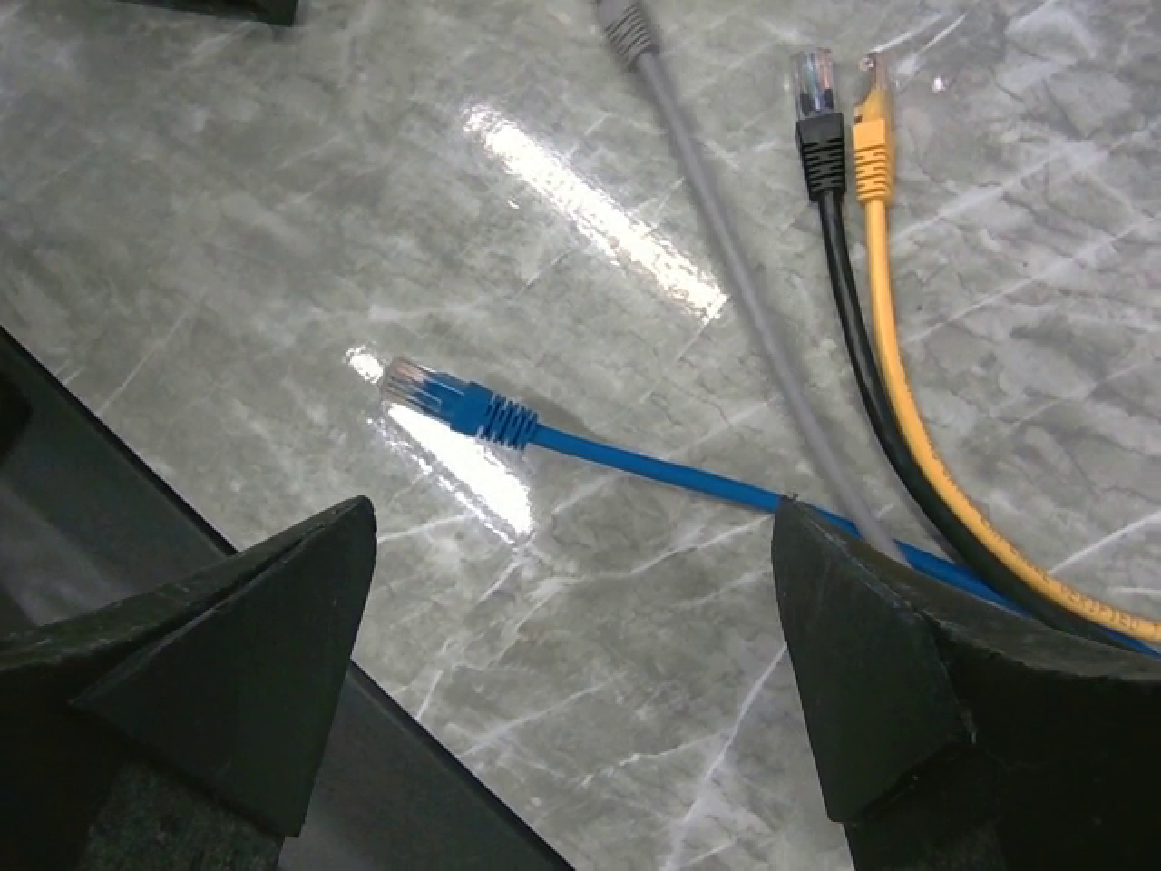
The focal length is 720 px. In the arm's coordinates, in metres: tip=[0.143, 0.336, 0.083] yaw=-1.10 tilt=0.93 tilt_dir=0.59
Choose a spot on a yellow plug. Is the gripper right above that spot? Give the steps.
Yellow plug: pixel (873, 137)
Where the gripper would land: (618, 502)
Gap right in the picture: about 0.075 m
Gap up in the picture: about 0.103 m
Picture right, in the arm's axes = (cos(yaw), sin(yaw)) = (cos(-1.10), sin(-1.10)) = (0.454, -0.891)
Picture up, in the arm's axes = (-sin(yaw), cos(yaw)) = (0.891, 0.454)
Move = gap right * picture right + gap up * picture up = 0.075 * (0.454, -0.891) + 0.103 * (0.891, 0.454) = (0.126, -0.020) m
New position = tip + move = (0.143, 0.336) + (0.126, -0.020) = (0.269, 0.316) m
Distance to move = sqrt(0.126^2 + (-0.020)^2) = 0.128 m
Lined up (within 0.02 m)? 0.128 >= 0.02, so no
